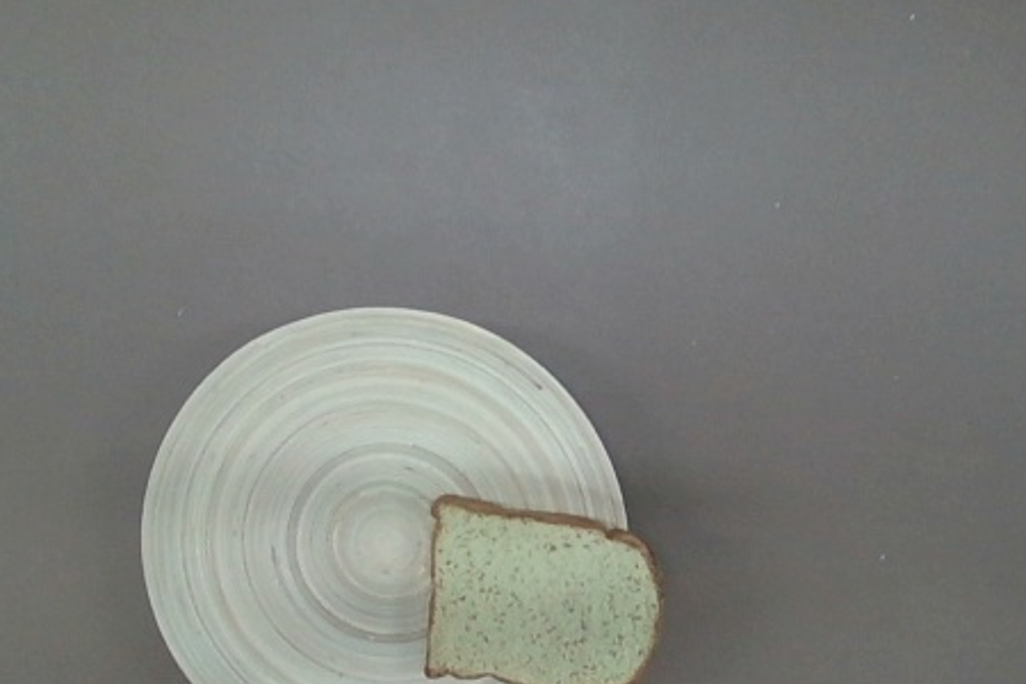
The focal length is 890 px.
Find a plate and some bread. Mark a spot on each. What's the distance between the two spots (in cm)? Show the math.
Plate: pixel (302, 466), depth: about 55.3 cm
Bread: pixel (546, 598), depth: about 52.9 cm
Offset across the image: about 17.0 cm
Depth offset = 55.3 - 52.9 = 2.4 cm
Total distance = sqrt(offset across the image^2 + depth offset^2) = sqrt(17.0^2 + 2.4^2) = 17.2 cm
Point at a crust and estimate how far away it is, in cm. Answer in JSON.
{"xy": [450, 500], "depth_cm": 54.7}
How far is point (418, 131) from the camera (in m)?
0.528
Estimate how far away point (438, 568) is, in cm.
54.7
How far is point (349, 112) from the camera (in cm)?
52.7
